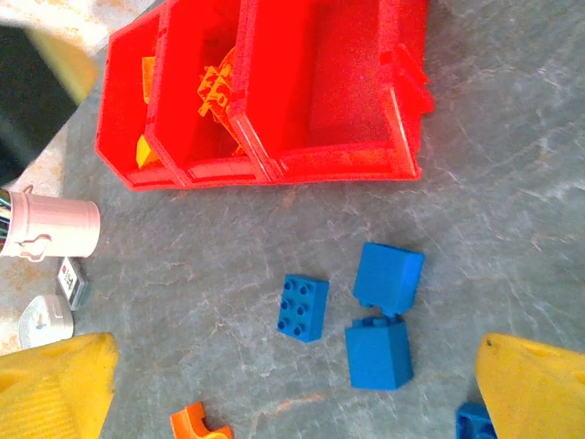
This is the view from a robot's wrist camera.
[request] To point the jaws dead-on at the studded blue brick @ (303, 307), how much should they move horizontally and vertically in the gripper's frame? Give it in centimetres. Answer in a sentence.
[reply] The gripper should go 0.6 centimetres to the right and 11.2 centimetres down.
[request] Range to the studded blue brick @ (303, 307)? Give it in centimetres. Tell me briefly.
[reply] Depth: 27.6 centimetres.
